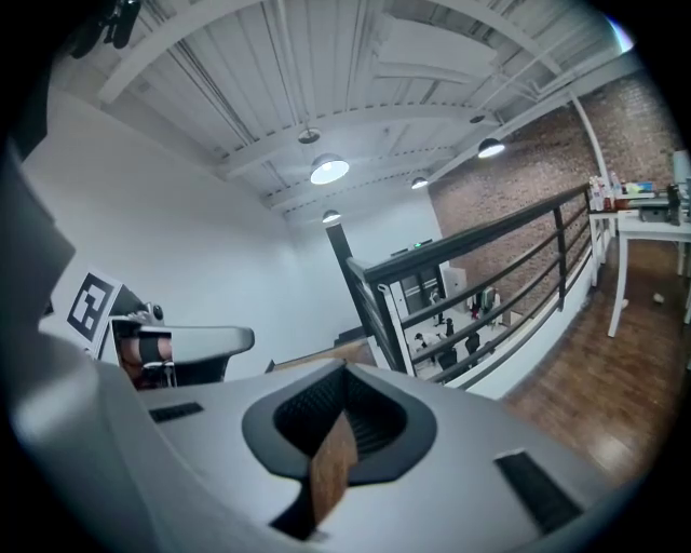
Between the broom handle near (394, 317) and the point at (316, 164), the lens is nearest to the broom handle near (394, 317).
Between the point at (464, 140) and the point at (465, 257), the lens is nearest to the point at (464, 140).
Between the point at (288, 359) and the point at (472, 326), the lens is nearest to the point at (472, 326).
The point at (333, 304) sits 611 centimetres from the camera.
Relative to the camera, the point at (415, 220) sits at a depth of 614 centimetres.
